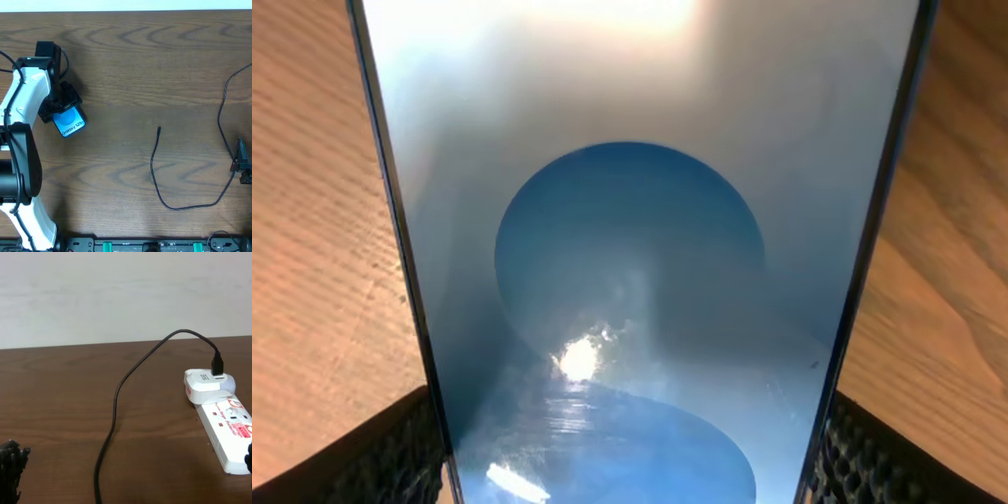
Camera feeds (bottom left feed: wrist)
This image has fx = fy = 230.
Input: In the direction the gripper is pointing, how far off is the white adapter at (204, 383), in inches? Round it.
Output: 9 inches
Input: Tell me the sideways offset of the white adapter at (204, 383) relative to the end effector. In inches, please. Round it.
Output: right by 4 inches
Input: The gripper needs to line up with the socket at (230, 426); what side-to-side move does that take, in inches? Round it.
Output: right by 5 inches
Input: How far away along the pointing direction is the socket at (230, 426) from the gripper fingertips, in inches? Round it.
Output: 7 inches
